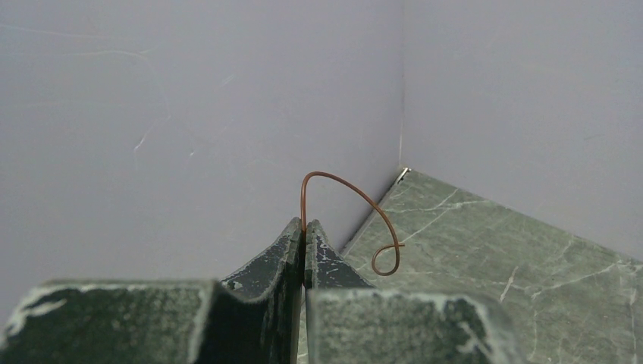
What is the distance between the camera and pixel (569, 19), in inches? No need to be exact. Looks like 16 in.
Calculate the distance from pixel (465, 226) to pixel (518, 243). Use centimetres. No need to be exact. That's roughly 10 cm.
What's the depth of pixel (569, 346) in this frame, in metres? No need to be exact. Somewhere near 0.51 m.
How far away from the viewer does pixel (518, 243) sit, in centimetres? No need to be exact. 63 cm, roughly.
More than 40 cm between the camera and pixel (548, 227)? Yes.
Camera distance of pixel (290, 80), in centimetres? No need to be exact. Approximately 40 cm.
